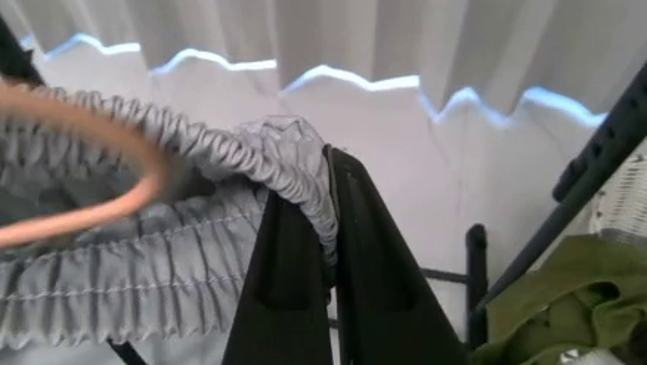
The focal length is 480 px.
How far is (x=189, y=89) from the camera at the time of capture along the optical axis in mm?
1357

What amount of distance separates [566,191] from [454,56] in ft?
2.032

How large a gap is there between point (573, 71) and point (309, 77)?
2.176 ft

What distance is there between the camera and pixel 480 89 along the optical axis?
4.187 ft

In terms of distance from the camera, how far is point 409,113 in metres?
1.301

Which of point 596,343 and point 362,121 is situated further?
point 362,121

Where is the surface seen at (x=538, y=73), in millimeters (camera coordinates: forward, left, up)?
(1203, -516, 266)

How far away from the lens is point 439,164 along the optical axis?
1.207 meters

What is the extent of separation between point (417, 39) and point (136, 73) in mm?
819

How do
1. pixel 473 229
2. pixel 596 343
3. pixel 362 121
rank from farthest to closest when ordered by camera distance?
pixel 362 121 > pixel 473 229 > pixel 596 343

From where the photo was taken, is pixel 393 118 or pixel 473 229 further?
pixel 393 118

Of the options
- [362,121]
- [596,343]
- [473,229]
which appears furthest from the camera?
[362,121]

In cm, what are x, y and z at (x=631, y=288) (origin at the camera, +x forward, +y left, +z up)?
(49.3, -29.8, -10.4)

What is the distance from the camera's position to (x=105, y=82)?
1.370 m

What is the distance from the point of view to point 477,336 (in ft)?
3.096

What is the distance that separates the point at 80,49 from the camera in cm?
144.8

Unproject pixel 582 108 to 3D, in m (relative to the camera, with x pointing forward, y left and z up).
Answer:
(1.280, -0.658, 0.190)

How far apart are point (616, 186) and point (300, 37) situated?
830 millimetres

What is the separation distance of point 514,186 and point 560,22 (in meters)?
0.375

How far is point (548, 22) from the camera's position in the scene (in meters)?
1.059

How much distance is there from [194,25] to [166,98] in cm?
22.3

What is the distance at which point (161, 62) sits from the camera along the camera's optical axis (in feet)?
4.571

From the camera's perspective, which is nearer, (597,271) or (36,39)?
(597,271)
